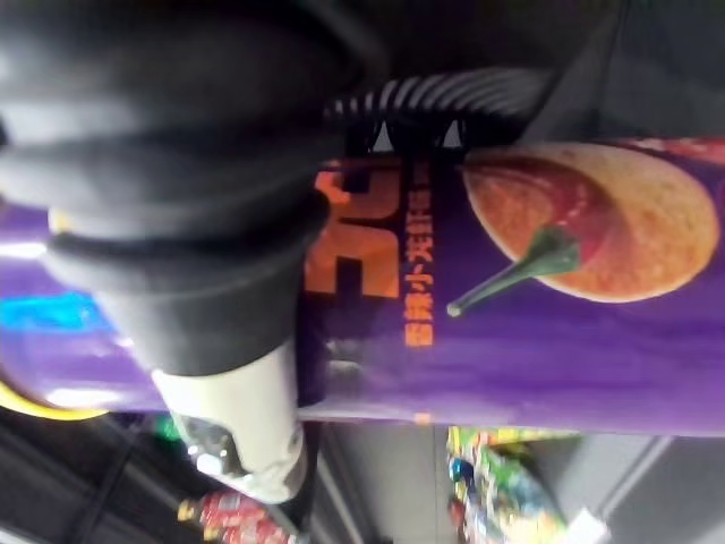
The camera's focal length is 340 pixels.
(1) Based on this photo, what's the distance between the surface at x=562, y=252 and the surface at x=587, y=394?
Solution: About 3.1 centimeters.
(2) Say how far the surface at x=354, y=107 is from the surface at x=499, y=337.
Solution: Best guess: 8.4 centimeters.
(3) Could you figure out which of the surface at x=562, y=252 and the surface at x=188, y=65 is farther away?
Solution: The surface at x=562, y=252 is further.
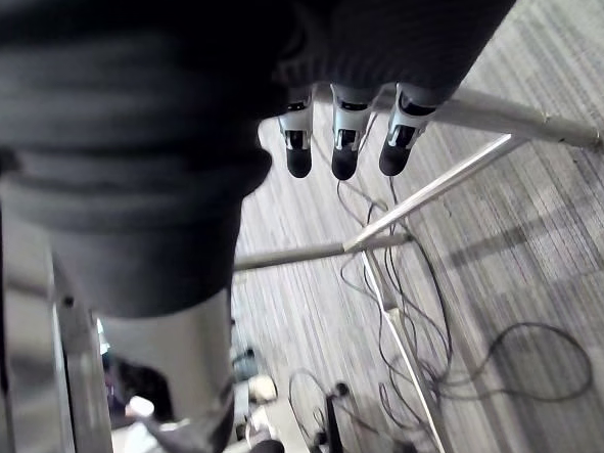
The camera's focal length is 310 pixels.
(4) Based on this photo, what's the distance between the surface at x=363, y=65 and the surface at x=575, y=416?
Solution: About 79.5 centimeters.
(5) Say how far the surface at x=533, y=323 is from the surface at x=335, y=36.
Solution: Best guess: 74.5 centimeters.
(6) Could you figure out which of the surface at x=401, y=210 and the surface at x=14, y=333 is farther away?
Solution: The surface at x=401, y=210 is further.
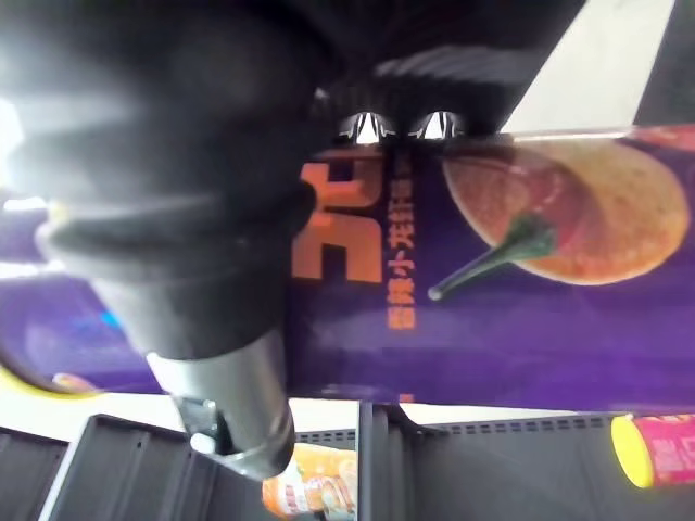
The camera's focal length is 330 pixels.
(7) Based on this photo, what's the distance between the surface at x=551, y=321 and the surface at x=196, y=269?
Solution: About 7.3 centimeters.
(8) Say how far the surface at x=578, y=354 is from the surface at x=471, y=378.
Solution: Best guess: 2.3 centimeters.
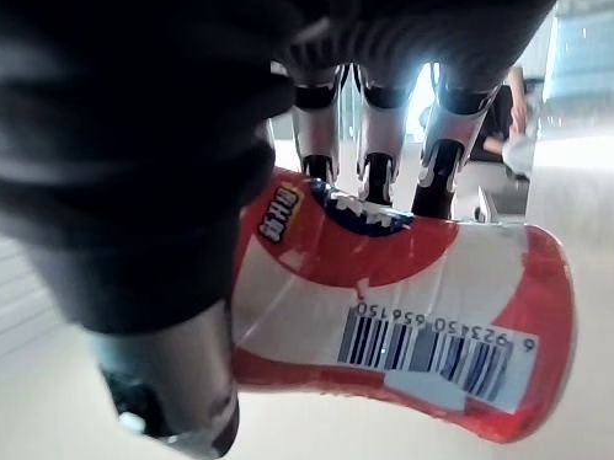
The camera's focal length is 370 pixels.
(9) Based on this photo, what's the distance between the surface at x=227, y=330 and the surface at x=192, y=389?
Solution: About 1.3 centimeters.
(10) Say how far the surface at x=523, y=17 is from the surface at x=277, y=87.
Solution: Best guess: 5.1 centimeters.
